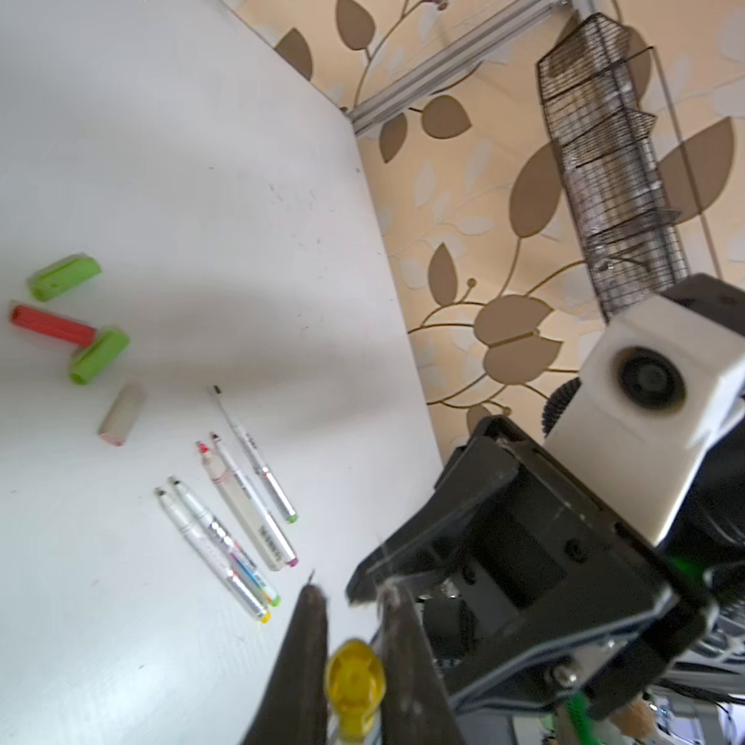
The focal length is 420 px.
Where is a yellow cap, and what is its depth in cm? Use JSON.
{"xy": [353, 684], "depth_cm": 7.3}
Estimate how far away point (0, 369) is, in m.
0.213
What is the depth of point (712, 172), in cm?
57.7
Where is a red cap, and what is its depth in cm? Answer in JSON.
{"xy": [53, 324], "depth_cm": 23.4}
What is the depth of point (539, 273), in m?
0.699
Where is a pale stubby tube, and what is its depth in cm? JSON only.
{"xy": [121, 413], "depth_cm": 26.1}
